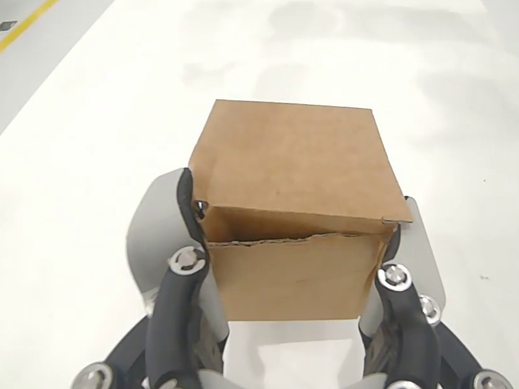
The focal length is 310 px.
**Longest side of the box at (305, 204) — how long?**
It's 4.0 inches long.

